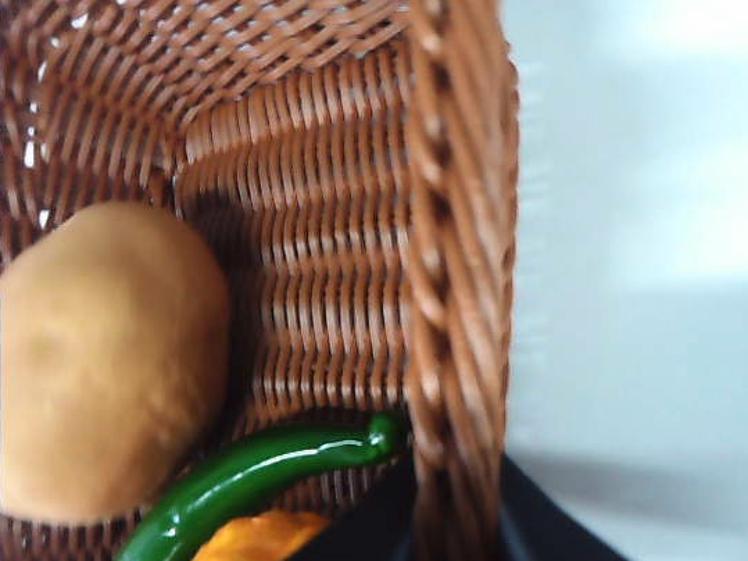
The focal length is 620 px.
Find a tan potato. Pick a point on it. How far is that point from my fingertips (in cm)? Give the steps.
Where the fingertips would meet: at (458, 480), depth: about 12.3 cm
Tan potato: at (103, 361), depth: about 15.8 cm
Forward = object depth - fingertip depth = 15.8 - 12.3 = 3.5 cm
Right of the fingertips: about -8.9 cm
Down from the fingertips: about -2.2 cm
Straight-line distance = sqrt(forward^2 + right^2 + down^2) = sqrt(3.5^2 + (-8.9)^2 + (-2.2)^2) = 9.8 cm
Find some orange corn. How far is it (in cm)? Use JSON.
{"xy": [254, 542], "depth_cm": 15.2}
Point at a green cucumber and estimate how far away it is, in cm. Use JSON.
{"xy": [249, 476], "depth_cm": 16.2}
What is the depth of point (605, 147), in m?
0.174
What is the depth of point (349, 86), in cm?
19.2
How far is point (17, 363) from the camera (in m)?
0.158
